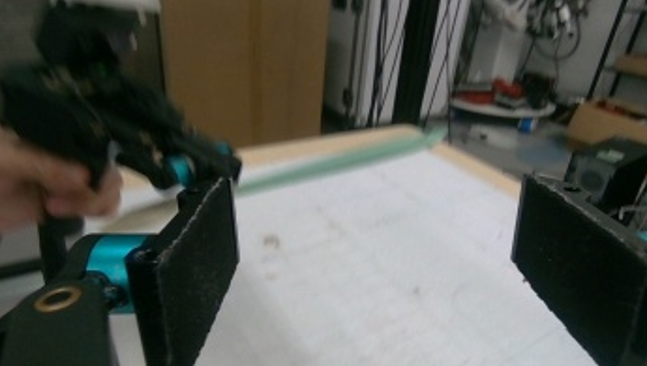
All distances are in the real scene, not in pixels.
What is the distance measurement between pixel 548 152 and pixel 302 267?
99.26 inches

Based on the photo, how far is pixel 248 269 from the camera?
389 millimetres

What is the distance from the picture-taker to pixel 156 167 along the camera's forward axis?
0.20 m

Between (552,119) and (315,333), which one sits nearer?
(315,333)

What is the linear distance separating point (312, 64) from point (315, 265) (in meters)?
1.70

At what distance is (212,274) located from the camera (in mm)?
89

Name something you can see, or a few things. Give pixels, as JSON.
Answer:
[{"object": "green handle", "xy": [349, 160]}]

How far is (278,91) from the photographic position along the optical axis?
1.95 metres

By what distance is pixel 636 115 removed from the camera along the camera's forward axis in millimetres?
2355

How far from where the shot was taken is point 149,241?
2.96 inches

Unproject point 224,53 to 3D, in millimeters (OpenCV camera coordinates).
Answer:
(-427, -557, 1766)

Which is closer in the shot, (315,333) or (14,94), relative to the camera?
(14,94)

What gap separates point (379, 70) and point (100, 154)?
1251mm

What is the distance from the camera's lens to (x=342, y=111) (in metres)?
2.37

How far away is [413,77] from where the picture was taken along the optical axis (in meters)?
1.46

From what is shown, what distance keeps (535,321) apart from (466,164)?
35.5 centimetres

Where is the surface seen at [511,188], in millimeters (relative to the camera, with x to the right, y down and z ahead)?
(272, 8, 582)

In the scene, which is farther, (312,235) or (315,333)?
(312,235)
